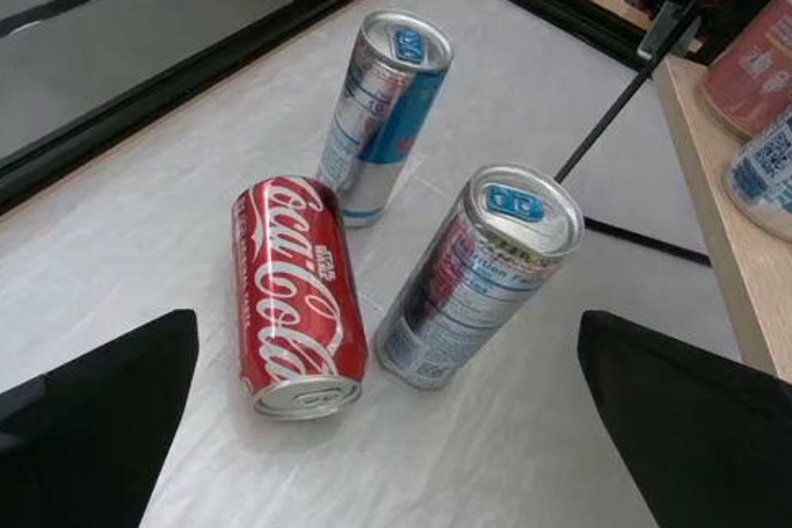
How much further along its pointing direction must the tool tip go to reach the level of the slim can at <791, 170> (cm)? 11.1cm
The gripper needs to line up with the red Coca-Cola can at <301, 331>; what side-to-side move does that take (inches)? left 1.0in
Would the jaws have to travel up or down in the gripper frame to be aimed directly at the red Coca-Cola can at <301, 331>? down
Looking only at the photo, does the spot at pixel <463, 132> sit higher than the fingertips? yes
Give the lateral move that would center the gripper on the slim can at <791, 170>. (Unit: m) right 0.172m
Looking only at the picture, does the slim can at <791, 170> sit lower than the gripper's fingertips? no
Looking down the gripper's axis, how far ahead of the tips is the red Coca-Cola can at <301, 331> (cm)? 11.5cm
